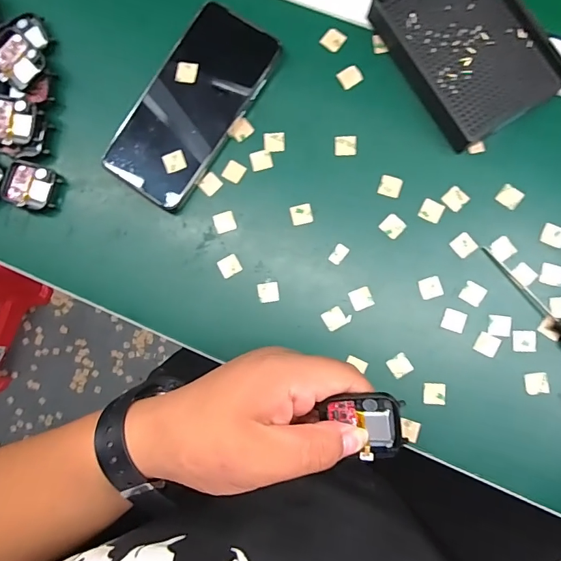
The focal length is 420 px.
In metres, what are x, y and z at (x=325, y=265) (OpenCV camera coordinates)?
(0.036, -0.012, 0.343)

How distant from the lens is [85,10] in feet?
1.21

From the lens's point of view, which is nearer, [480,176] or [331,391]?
[331,391]

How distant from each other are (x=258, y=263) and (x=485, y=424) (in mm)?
215

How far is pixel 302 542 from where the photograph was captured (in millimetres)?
262

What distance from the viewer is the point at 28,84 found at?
349 mm

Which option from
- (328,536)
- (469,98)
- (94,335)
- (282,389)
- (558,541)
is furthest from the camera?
(94,335)

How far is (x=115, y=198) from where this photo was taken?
0.35m

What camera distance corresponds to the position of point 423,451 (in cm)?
32.6

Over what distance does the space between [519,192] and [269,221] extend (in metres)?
0.20

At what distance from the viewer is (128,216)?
0.35m

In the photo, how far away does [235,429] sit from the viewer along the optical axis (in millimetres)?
216

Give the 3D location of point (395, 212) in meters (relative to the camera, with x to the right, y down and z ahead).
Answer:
(0.091, -0.054, 0.342)

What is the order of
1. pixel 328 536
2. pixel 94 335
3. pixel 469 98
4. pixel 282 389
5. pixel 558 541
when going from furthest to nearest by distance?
pixel 94 335, pixel 558 541, pixel 469 98, pixel 328 536, pixel 282 389

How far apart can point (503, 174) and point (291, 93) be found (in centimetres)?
18.1

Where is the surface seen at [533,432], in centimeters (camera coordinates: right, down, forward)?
(19.0, 11.5, 32.4)

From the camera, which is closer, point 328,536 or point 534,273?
point 328,536

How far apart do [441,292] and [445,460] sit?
0.422 feet

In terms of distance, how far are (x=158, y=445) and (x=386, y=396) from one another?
4.96 inches

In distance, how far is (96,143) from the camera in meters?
0.36

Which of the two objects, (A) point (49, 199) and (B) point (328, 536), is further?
(A) point (49, 199)

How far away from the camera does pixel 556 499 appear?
0.32 m

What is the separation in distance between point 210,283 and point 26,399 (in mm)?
983
